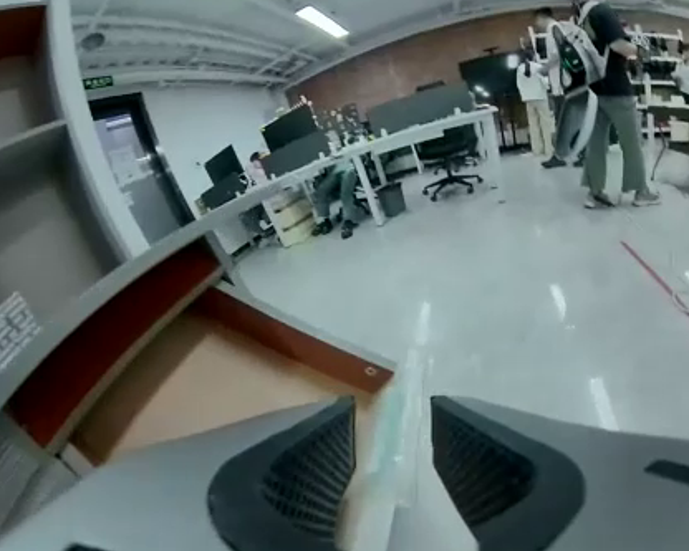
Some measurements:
Looking through the camera, the spot at pixel 285,199 is about 9.6 feet away.
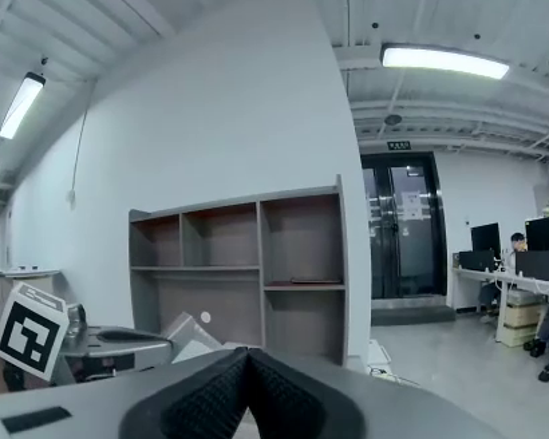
Looking through the camera, the spot at pixel 119,201 is about 3.3 feet away.
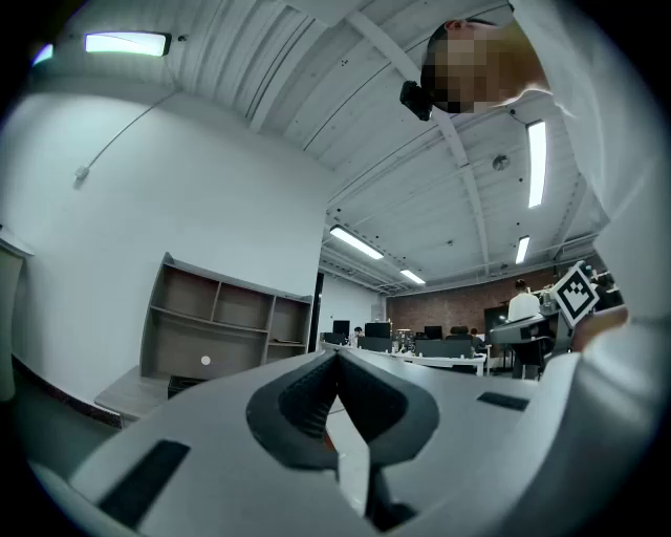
Looking through the camera, the spot at pixel 294,216 is about 4.2 feet away.
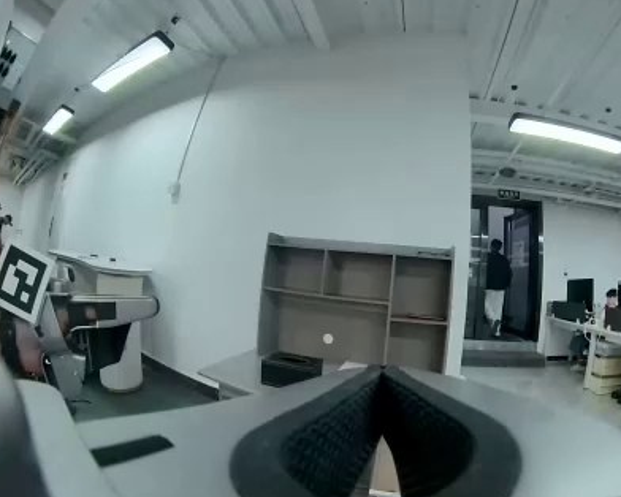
Looking through the camera, the spot at pixel 493,238 is about 10.1 feet away.
